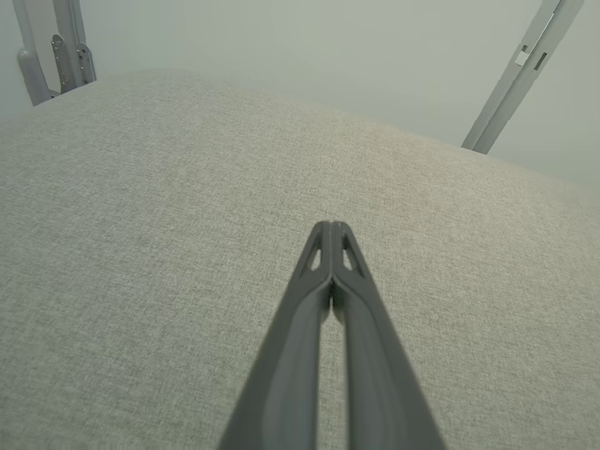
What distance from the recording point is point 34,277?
172 millimetres

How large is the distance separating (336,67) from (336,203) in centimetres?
54.0

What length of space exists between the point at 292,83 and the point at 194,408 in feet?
2.33

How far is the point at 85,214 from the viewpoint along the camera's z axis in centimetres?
20.6

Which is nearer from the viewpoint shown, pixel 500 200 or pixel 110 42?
pixel 500 200

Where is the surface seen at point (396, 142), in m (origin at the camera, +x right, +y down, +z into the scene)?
(0.123, -0.105, 0.374)

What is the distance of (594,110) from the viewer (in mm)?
606

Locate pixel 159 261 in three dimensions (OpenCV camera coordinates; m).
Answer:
(-0.086, 0.022, 0.191)

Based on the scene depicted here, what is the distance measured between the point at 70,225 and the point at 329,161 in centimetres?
21.4

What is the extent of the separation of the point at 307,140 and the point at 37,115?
0.872 ft

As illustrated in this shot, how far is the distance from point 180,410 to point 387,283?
139 mm

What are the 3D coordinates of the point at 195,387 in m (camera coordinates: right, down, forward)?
(-0.051, 0.079, 0.151)

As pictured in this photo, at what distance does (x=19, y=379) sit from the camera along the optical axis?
0.464 ft

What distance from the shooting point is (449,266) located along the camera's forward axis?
0.743 ft

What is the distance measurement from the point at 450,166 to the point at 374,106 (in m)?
0.41

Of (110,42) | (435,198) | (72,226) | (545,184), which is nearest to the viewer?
(72,226)

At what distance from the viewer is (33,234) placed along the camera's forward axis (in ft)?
0.62

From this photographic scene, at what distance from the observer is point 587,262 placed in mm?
263

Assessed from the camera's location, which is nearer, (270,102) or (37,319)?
(37,319)

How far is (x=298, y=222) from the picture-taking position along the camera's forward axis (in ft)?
0.76

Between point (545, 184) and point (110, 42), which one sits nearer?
point (545, 184)

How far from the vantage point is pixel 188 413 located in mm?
144

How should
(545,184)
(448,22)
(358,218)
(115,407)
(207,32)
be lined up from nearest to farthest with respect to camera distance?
(115,407), (358,218), (545,184), (448,22), (207,32)
